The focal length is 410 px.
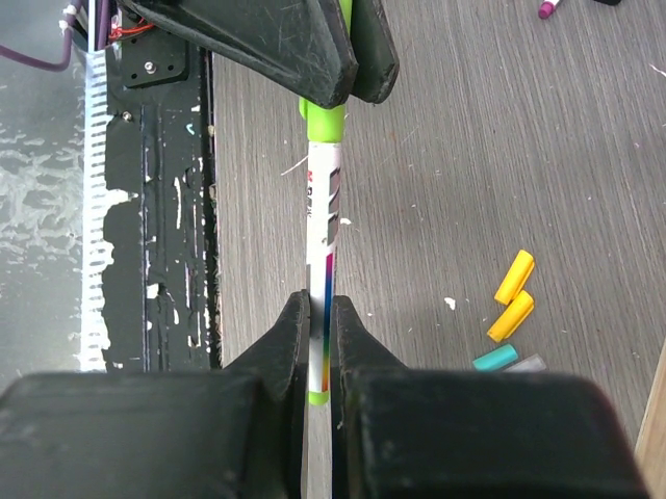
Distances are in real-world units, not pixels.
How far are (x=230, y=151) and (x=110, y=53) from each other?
7.20 inches

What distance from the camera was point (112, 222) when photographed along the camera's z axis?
0.39 metres

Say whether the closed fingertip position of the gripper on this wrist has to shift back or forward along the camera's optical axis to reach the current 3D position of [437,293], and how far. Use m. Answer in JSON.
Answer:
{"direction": "forward", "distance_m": 0.170}

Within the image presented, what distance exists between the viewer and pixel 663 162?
0.30 meters

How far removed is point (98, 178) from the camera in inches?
15.66

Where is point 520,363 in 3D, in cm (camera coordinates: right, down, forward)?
(14.1, 7.9, 29.6)

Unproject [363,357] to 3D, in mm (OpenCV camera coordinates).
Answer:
(8, 22, 87)

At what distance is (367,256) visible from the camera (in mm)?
335

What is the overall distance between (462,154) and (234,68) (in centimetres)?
22.9

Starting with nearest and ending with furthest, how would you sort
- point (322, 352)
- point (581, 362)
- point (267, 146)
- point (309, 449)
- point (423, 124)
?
point (322, 352) < point (581, 362) < point (309, 449) < point (423, 124) < point (267, 146)

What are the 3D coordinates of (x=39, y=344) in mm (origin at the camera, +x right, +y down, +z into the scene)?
(-271, 85, 380)

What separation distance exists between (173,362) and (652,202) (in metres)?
0.40

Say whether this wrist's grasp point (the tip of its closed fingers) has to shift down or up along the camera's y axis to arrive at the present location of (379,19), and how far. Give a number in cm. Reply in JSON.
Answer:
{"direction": "up", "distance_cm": 8.2}

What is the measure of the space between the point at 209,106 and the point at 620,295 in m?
0.38

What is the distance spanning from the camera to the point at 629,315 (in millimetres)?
290

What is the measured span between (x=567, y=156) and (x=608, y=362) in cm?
15.7

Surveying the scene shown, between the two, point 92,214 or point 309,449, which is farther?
point 92,214

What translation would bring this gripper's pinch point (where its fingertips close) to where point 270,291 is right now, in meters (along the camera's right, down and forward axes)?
(-0.046, 0.014, 0.197)

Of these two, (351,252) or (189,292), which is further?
(189,292)

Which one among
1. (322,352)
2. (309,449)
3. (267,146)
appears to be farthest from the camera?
(267,146)

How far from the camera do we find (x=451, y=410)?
3.2 cm

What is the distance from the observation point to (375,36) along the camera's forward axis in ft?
0.37

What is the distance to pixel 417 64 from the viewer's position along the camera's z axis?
354 mm

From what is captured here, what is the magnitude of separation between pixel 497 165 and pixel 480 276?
0.09 m

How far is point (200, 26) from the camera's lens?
0.12 meters

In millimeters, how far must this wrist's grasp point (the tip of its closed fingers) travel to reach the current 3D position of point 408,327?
186

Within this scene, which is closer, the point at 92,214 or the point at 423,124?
the point at 423,124
